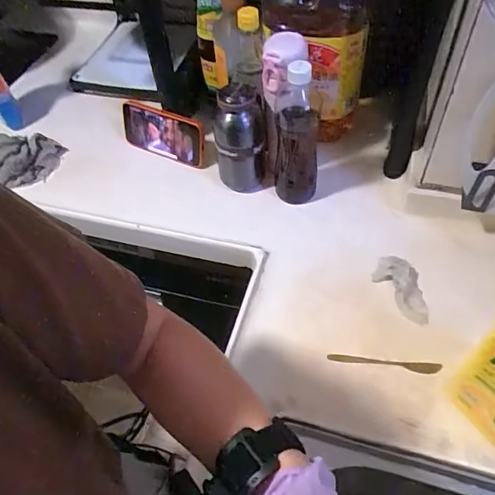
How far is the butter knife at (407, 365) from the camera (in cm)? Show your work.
Edges: (326, 358), (441, 369)
Actual size parallel to the image plane ≈ 14.1 cm
Apparent size = √((441 - 326)² + (369 - 358)²) = 116 px
Focal length ≈ 460 px
Depth = focal length · actual size / apparent size = 460 · 14.1 / 116 = 55.9 cm
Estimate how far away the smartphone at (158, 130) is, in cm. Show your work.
Edges: (123, 119), (204, 146)
Actual size parallel to the image plane ≈ 15.2 cm
Apparent size = √((204 - 123)² + (146 - 119)²) = 85 px
Depth = focal length · actual size / apparent size = 460 · 15.2 / 85 = 82.3 cm
